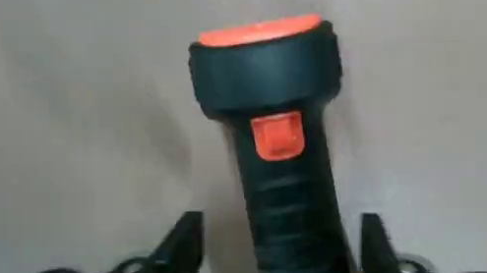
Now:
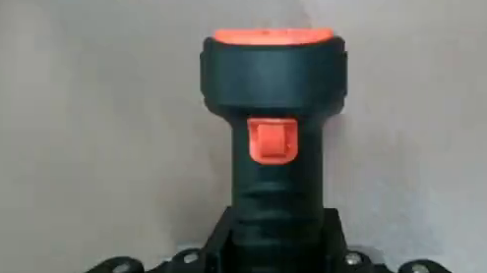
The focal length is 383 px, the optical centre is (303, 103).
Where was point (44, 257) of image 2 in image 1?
out of view
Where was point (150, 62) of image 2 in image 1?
[105, 12]
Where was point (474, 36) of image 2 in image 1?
[469, 23]
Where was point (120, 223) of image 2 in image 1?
[56, 198]
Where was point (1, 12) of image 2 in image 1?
out of view
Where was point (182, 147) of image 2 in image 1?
[138, 116]
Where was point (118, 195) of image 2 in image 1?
[55, 167]
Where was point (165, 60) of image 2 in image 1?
[124, 12]
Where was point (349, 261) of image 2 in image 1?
on the gripper
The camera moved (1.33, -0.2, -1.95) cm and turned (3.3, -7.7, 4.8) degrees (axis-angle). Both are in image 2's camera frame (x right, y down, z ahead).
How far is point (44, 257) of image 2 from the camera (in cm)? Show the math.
Same point in image 1: out of view, so can't triangulate
Depth ~ 20.8 cm
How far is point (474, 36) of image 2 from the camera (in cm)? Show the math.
Same point in image 1: (469, 23)
Lens distortion: small
With the camera's turn undone = (469, 23) rotated by (-3.3, 7.7, -4.8) degrees = (525, 24)
Shift in x = 525 - 474 = 51 px
Pixels from centre = 525 - 303 = 222 px
Depth = (focal length * move right - pixels from centre * move ahead) / shift = (383 * 1.33 - 222 * (-1.95)) / 51 = (509.39 - (-432.9)) / 51 = 942.29 / 51 = 18.5 cm
